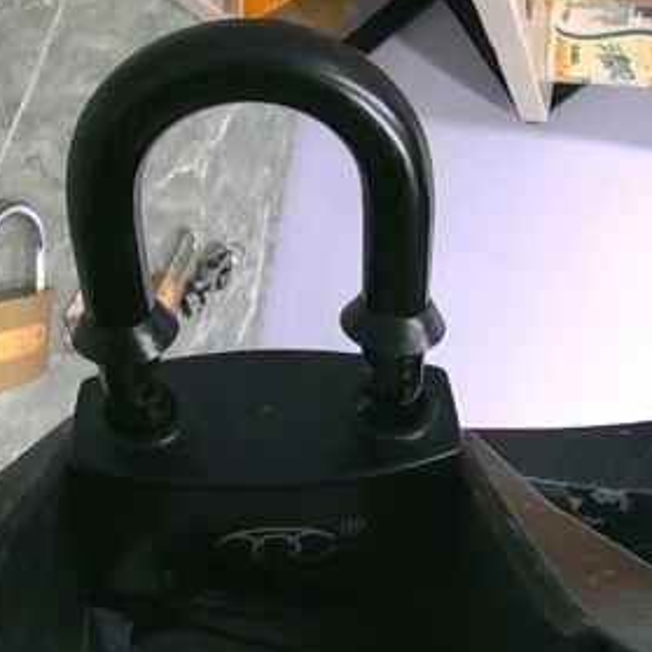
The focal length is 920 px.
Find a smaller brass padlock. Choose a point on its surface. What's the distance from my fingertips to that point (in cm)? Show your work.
Where the fingertips would meet: pixel (280, 442), depth ≈ 14.9 cm
Smaller brass padlock: pixel (1, 328), depth ≈ 47.5 cm
Forward = object depth − fingertip depth = 47.5 − 14.9 = 32.6 cm
Right of the fingertips ≈ -15.8 cm
Down from the fingertips ≈ -2.0 cm
Straight-line distance = √(forward² + right² + down²) = √(32.6² + (-15.8)² + (-2.0)²) = 36.3 cm
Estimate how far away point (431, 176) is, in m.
0.102
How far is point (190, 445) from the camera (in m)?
0.118
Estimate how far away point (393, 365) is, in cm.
11.5
